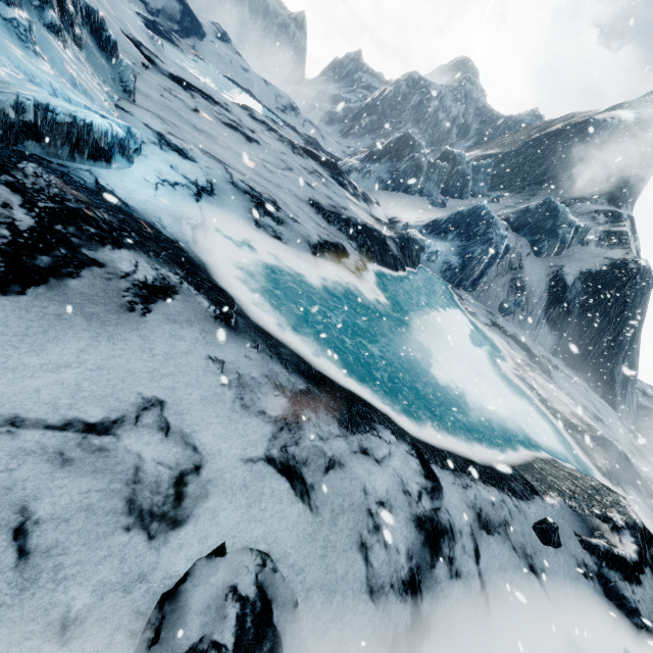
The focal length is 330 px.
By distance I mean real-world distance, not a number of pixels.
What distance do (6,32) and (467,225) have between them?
27.2 metres

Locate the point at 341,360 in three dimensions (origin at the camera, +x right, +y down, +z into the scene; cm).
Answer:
(31, 72, 684)

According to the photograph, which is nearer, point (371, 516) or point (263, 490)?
point (263, 490)

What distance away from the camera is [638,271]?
28547 mm

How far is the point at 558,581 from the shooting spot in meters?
5.32

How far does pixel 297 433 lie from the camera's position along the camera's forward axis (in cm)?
381

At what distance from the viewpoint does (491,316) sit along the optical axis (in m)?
21.9

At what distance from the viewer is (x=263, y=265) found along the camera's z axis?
7793 mm

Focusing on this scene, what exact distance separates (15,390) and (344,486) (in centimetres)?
315

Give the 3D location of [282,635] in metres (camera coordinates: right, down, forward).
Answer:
(-0.35, 2.45, 2.59)

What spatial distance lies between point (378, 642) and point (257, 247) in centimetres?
746

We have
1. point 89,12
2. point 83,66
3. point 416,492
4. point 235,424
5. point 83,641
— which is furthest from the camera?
point 89,12

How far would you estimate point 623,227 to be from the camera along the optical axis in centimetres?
3369

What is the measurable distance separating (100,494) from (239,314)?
3147 mm

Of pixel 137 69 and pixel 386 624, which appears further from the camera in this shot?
pixel 137 69

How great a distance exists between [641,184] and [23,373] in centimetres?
5722

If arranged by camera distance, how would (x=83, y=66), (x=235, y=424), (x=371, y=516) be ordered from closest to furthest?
(x=235, y=424), (x=371, y=516), (x=83, y=66)

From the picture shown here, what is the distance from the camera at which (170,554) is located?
246 centimetres

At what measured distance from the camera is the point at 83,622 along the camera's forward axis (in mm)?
2043

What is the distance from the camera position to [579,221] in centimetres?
3391

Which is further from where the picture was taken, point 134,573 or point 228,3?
point 228,3

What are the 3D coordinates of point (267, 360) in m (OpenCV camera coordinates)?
(-0.83, 0.48, 4.62)

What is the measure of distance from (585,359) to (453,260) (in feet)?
48.6
